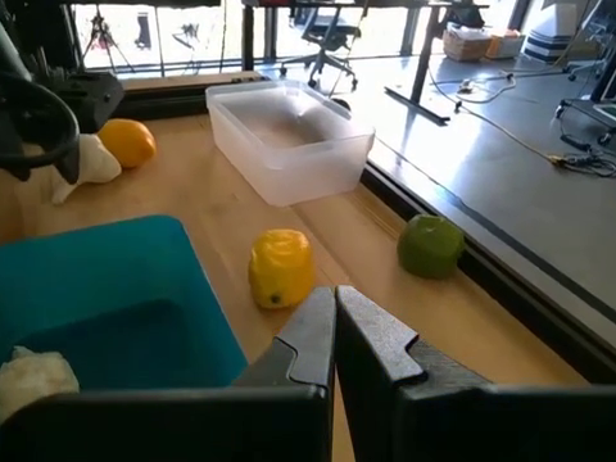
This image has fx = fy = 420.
Query: Depth to the spot at pixel (78, 344), please. Give it in mm. Reply in plain English.
Result: Roughly 260 mm.
Query: Distance of the spot at pixel (78, 344) relative to the spot at pixel (576, 37), in mm? Reply in plain English.
Result: It comes to 5472 mm.
Query: I'd like to know which is nearer the camera: the spot at pixel (576, 37) or the spot at pixel (311, 99). Reply in plain English.
Result: The spot at pixel (311, 99) sits closer.
Query: the spot at pixel (520, 168) further from lens than the spot at pixel (122, 135)
Result: Yes.
